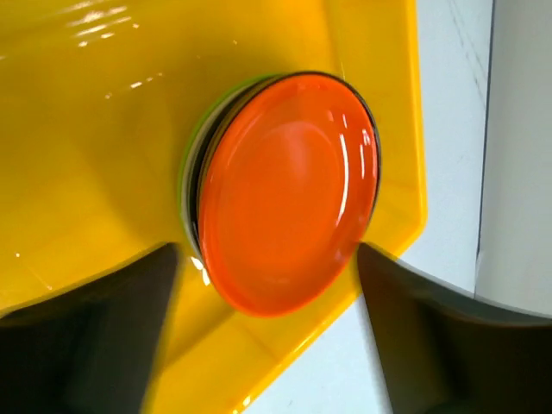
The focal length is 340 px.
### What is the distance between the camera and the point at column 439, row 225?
roughly 18.6 in

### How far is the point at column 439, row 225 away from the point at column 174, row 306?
roughly 15.1 in

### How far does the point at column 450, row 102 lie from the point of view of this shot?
roughly 15.6 in

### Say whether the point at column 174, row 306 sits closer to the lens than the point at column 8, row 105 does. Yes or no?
no

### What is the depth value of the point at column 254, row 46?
roughly 8.6 in

